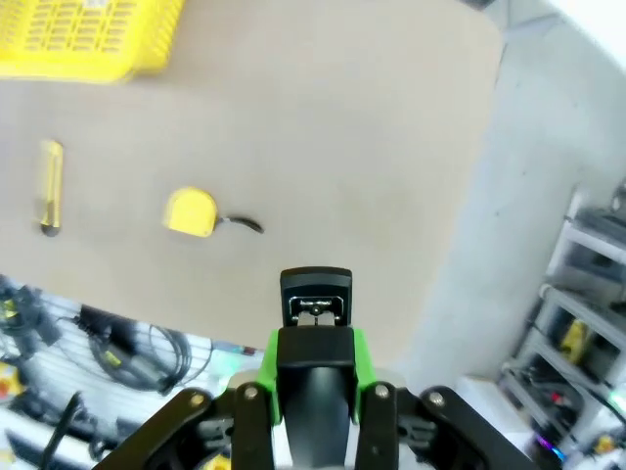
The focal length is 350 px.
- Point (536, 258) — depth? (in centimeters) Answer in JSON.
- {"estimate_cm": 162.2}
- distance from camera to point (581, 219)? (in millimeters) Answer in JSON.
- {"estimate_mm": 1498}
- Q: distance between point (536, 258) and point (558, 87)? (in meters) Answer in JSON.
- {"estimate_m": 0.901}
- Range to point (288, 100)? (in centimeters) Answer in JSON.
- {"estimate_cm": 43.4}
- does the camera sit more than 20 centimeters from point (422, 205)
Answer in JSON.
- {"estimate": true}
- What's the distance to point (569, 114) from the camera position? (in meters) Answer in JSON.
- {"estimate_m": 1.407}
